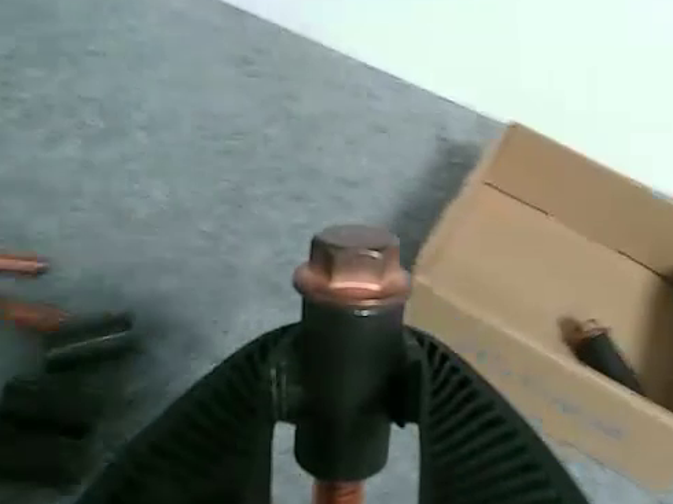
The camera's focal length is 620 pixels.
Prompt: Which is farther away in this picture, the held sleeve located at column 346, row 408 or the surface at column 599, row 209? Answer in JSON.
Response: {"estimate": "surface at column 599, row 209"}

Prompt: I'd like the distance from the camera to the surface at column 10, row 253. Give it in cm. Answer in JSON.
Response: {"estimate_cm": 30.3}

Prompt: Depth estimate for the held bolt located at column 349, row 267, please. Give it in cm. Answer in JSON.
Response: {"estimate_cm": 10.8}

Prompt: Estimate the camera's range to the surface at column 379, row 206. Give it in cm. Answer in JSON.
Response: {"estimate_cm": 37.6}

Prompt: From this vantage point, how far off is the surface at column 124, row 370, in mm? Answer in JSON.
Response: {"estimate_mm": 276}

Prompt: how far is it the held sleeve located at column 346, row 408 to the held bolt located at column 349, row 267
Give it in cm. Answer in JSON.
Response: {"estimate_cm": 2.6}

